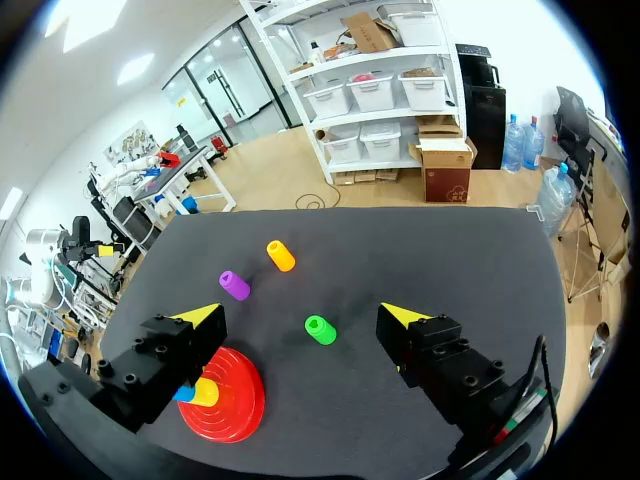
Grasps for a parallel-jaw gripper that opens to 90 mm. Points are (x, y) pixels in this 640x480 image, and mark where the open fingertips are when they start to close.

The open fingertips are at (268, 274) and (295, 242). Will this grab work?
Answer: Yes

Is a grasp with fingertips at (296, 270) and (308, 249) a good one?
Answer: No

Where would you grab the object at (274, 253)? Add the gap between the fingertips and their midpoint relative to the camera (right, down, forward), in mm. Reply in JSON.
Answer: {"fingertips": [[271, 266], [293, 249]], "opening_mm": 51, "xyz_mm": [-46, 43, 375]}

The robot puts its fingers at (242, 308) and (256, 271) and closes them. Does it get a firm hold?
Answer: No

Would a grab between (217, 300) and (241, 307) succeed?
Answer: No

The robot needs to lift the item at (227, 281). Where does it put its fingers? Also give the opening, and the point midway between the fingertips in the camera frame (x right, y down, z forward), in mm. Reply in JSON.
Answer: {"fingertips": [[227, 298], [245, 276]], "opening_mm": 55, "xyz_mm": [-131, 98, 365]}

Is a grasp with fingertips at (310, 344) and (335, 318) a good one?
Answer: Yes

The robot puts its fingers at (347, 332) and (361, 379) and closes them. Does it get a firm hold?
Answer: No

